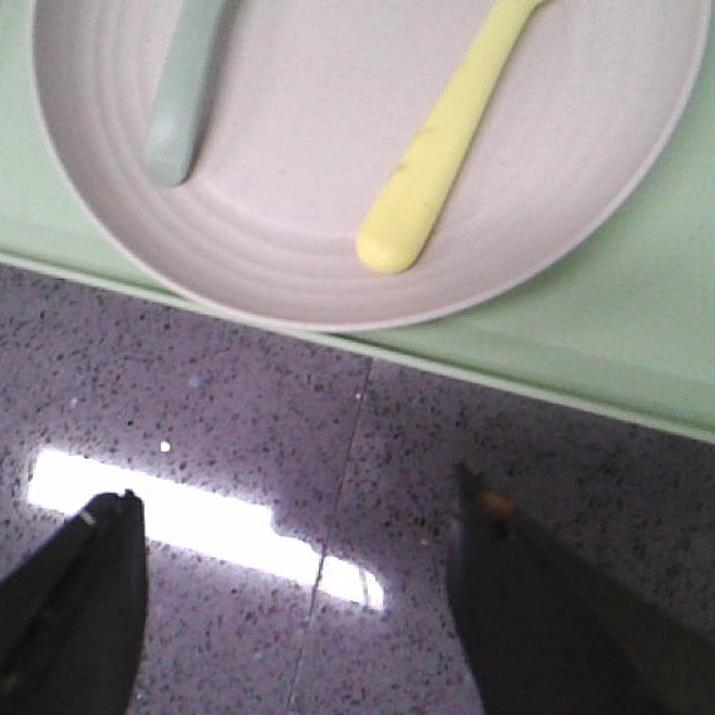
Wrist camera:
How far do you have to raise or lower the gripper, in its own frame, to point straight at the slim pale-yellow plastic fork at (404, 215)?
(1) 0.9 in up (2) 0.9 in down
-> (1)
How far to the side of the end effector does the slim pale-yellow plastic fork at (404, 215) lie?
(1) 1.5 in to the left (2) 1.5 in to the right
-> (2)
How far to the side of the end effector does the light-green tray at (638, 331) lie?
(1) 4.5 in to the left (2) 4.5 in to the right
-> (2)
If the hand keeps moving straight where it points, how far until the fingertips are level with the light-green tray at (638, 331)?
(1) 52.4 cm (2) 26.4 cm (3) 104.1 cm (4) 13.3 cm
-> (4)
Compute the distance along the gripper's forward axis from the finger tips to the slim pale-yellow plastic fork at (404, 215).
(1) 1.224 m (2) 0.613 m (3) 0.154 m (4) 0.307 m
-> (3)
